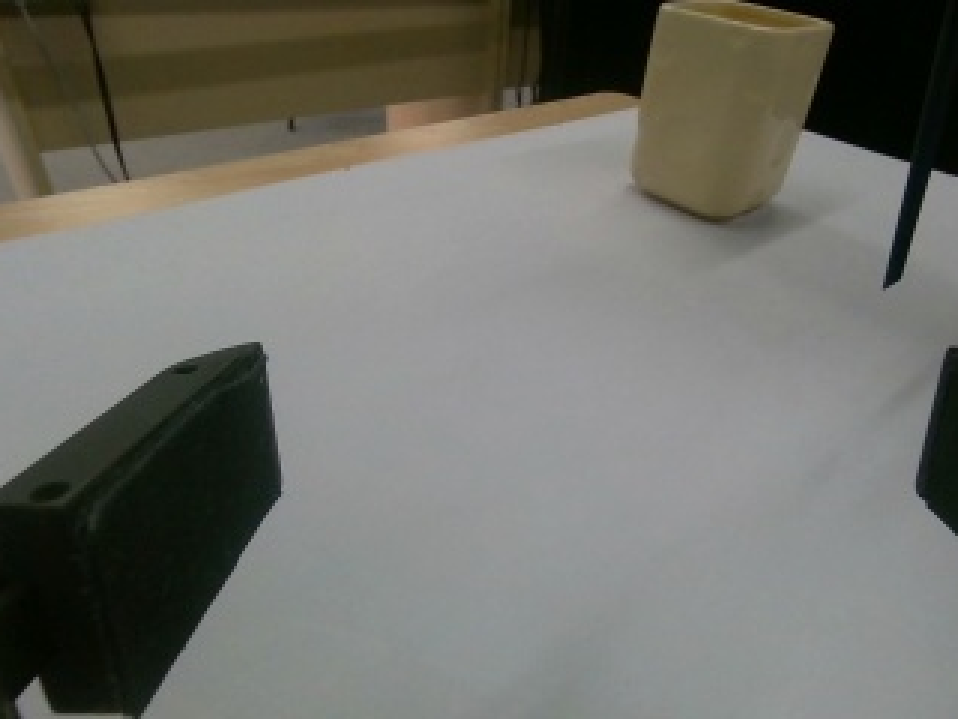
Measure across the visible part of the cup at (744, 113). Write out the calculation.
True span ≈ 9.7 cm
Opposite edges: (643, 90), (801, 126)
Span in the image = sqrt((801 - 643)^2 + (126 - 90)^2) = 162 px
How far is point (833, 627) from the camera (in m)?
0.18
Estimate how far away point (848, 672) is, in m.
0.17
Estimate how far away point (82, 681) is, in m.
0.06
